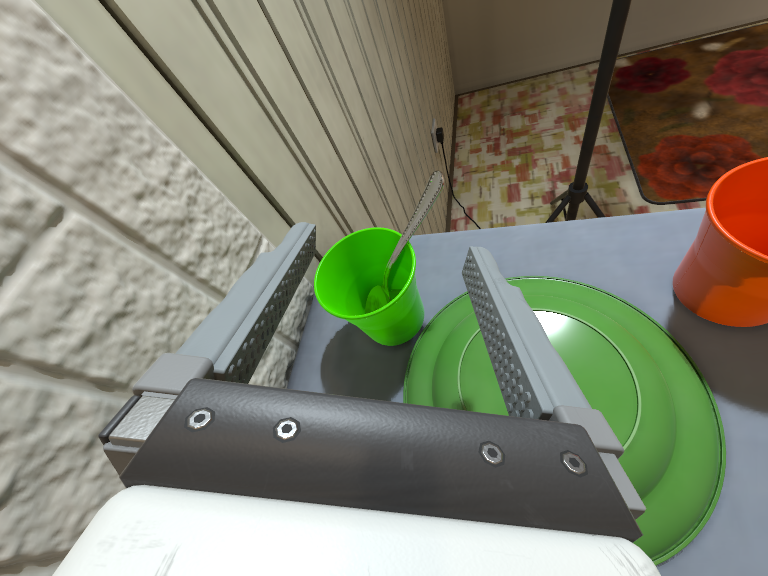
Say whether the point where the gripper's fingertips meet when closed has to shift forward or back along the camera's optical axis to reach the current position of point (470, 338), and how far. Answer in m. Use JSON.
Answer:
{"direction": "forward", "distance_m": 0.074}

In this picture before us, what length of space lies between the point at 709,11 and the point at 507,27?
2.697ft

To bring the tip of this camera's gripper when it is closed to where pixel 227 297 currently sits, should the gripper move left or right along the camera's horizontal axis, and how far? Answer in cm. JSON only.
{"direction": "left", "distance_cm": 5.4}

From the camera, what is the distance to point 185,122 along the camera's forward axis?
22.6cm

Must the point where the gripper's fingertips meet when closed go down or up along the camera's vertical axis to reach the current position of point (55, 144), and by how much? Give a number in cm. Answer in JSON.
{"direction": "up", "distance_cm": 5.1}

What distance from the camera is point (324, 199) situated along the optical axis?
0.406m

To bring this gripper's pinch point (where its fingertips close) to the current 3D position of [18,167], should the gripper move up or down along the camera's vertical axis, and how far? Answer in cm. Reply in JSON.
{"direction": "up", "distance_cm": 3.5}

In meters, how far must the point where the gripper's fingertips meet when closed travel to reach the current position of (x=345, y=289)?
0.129

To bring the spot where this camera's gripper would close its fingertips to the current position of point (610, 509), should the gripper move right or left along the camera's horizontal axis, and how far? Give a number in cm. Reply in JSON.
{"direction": "right", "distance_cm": 3.3}

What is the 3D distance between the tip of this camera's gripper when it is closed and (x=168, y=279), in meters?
0.152

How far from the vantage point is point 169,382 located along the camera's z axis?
69 mm

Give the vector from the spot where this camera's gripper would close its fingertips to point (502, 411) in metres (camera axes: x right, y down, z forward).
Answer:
(0.075, 0.103, 0.043)

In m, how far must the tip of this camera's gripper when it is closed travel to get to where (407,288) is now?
0.061

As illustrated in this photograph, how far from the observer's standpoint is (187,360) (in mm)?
74

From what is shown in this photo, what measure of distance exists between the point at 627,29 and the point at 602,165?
2.563 feet

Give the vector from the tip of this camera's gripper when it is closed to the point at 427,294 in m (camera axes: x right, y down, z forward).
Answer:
(0.040, 0.027, 0.148)

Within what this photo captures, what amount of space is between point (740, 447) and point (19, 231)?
1.330ft

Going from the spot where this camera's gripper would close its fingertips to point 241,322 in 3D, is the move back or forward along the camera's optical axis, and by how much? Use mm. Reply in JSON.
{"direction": "back", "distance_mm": 75}

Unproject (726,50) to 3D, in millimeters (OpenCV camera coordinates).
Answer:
(1427, -989, 1305)

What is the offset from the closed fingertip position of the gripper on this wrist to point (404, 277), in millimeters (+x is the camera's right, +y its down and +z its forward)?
(16, 11, 131)
